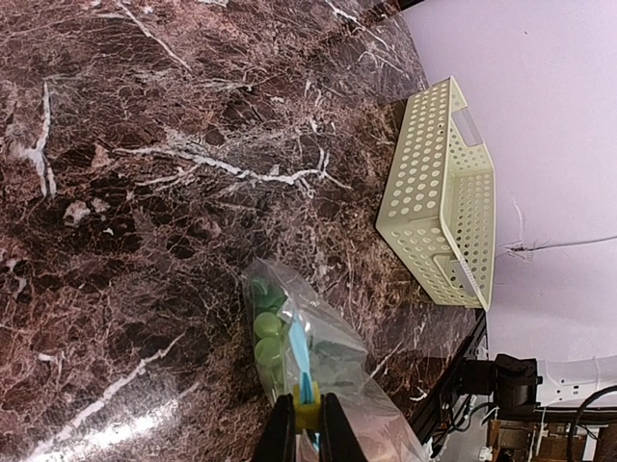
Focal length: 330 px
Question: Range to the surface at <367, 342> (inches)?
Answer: 12.8 in

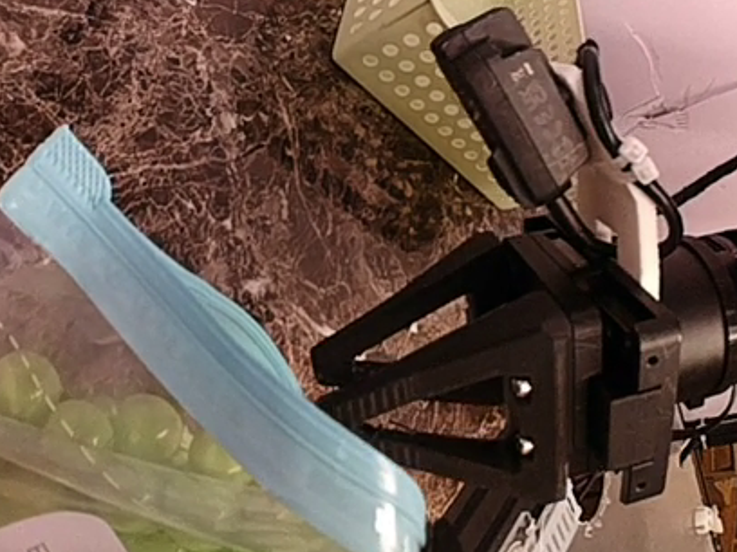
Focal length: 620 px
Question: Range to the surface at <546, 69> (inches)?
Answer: 6.0 in

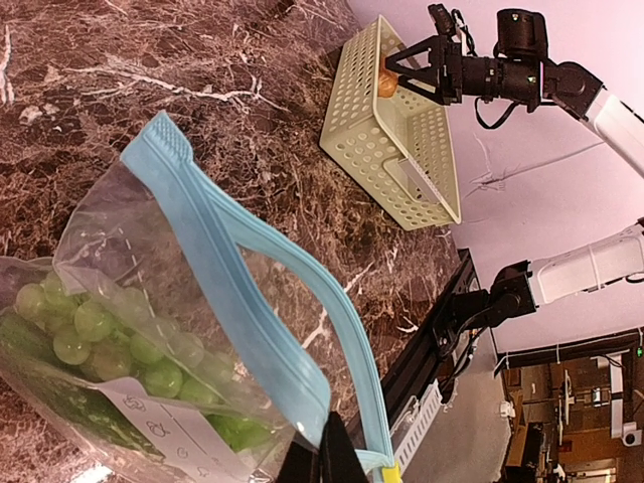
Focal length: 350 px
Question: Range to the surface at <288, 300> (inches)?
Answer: 11.3 in

